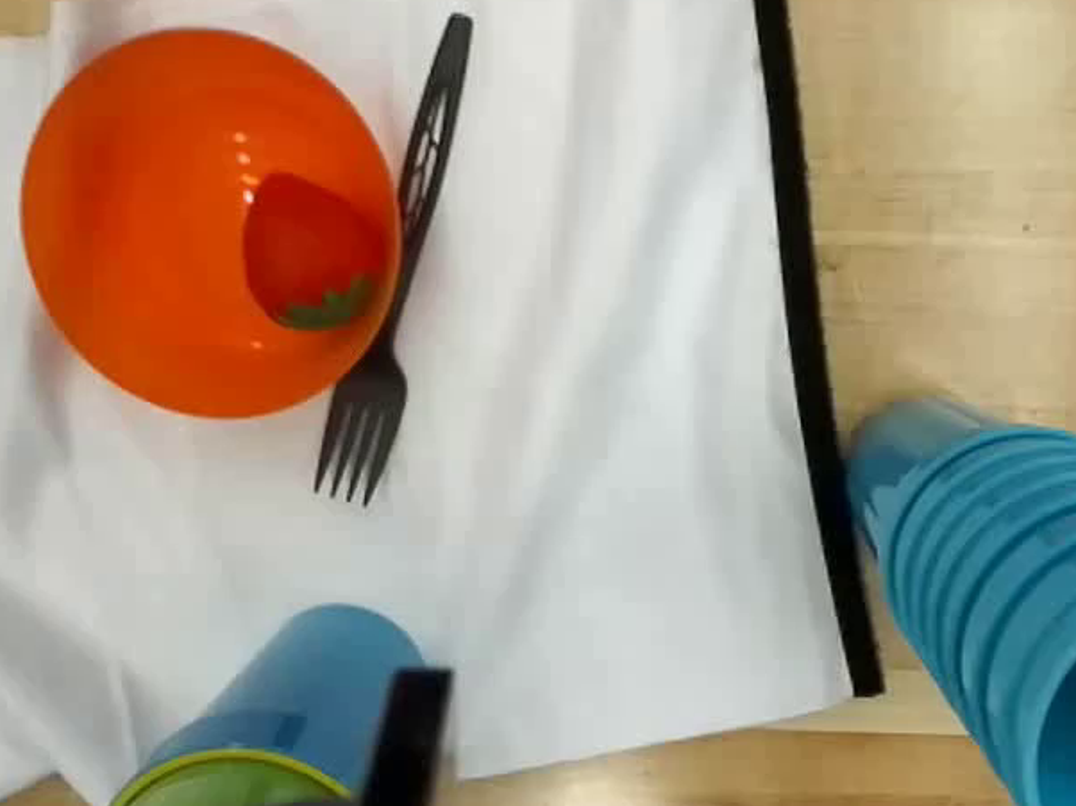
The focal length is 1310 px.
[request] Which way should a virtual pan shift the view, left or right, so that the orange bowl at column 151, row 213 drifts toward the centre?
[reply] left
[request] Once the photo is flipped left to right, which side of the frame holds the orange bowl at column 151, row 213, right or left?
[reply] right
